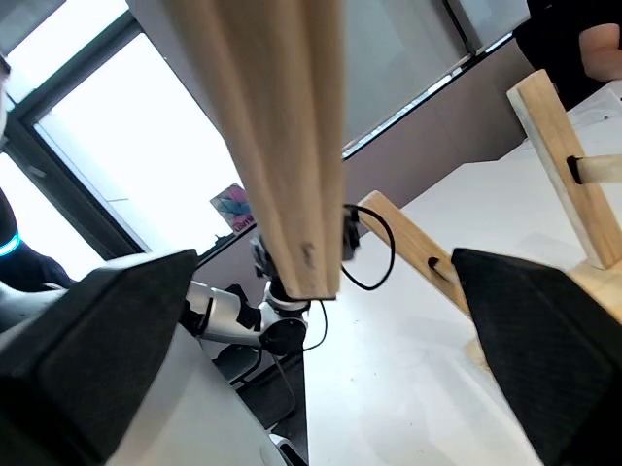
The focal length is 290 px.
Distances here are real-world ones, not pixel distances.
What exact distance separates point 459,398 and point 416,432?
0.06 metres

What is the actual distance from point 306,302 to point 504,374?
382 mm

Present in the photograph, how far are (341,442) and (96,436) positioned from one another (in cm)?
37.7

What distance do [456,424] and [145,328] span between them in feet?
1.11

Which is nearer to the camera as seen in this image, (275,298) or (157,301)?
(157,301)

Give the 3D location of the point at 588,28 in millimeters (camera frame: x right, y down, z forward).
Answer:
(874, -700, 909)

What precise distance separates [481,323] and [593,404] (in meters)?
0.04

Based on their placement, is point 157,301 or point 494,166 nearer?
point 157,301

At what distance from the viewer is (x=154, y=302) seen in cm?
7.4

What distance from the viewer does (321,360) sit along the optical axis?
53.4 cm

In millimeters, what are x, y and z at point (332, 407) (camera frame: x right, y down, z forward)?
(25, 230, 423)

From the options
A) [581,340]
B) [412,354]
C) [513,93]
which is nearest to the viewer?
[581,340]

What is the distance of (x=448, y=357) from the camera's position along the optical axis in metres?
0.38

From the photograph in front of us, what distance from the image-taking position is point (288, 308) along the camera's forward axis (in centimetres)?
43.7

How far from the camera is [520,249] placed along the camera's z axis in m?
0.47

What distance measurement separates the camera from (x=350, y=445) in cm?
35.6

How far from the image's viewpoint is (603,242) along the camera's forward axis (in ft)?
1.09

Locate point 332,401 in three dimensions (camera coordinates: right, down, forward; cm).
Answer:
(2.5, 22.6, 43.2)

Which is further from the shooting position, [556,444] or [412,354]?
[412,354]

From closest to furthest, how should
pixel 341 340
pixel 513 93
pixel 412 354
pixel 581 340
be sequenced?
pixel 581 340 < pixel 513 93 < pixel 412 354 < pixel 341 340

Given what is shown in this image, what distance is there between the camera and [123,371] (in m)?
0.07

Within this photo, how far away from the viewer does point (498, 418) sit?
0.933ft

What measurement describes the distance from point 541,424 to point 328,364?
0.48 meters
